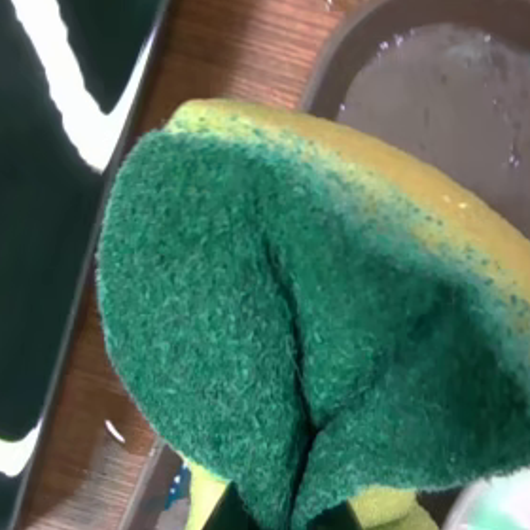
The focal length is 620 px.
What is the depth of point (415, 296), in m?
0.082
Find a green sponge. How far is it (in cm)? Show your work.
Position in the image: (358, 347)
Opposite edges: (198, 103), (448, 485)
Size in the image = sqrt((448 - 198)^2 + (485 - 103)^2) = 457 px
Physical size ≈ 6.4 cm
Distance = focal length * physical size / size in the image = 620 * 6.4 / 457 = 8.7 cm
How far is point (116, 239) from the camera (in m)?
0.090
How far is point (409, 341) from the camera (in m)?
0.083
